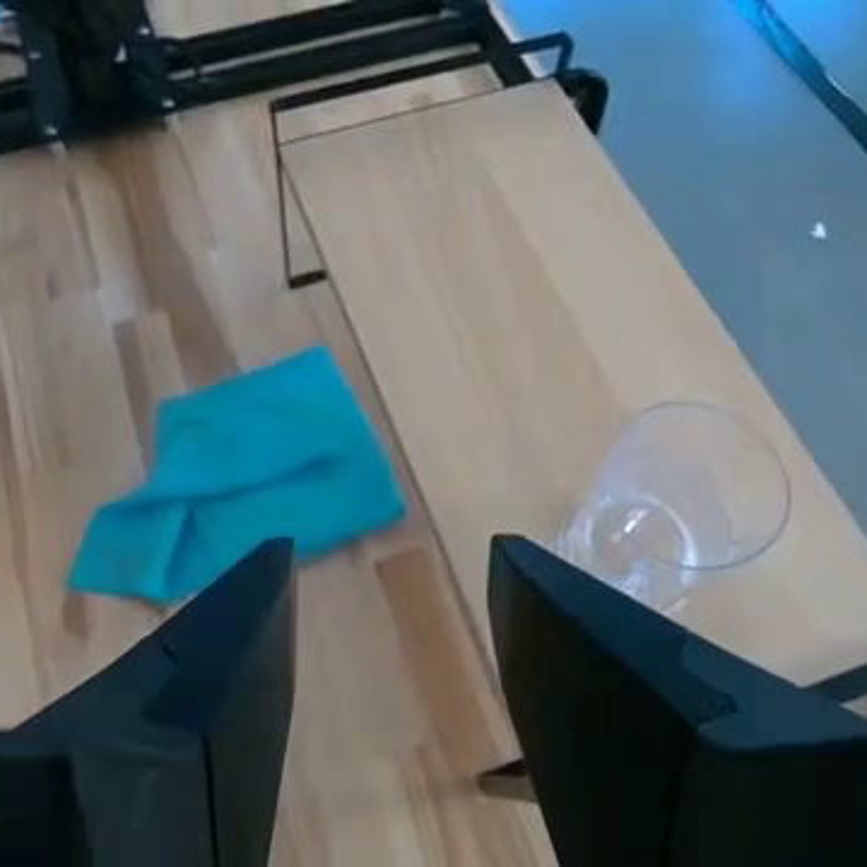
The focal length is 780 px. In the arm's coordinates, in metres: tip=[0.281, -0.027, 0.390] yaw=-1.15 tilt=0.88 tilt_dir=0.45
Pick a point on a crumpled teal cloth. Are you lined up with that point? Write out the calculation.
Crumpled teal cloth: at (242, 494)
Going straight down, the gripper lands at: (373, 806)
Error right in the picture ≈ -0.085 m
Error up in the picture ≈ 0.194 m
Picture right, in the arm's axes = (cos(yaw), sin(yaw)) = (cos(-1.15), sin(-1.15)) = (0.408, -0.913)
Picture up, in the arm's axes = (-sin(yaw), cos(yaw)) = (0.913, 0.408)
Move = error right × picture right + error up × picture up = -0.085 × (0.408, -0.913) + 0.194 × (0.913, 0.408) = (0.142, 0.157) m
Goal = tip + move = (0.281, -0.027) + (0.142, 0.157) = (0.423, 0.130) m
Distance to move = √(0.142² + 0.157²) = 0.212 m
Lined up (within 0.02 m)? 0.212 ≥ 0.02, so no
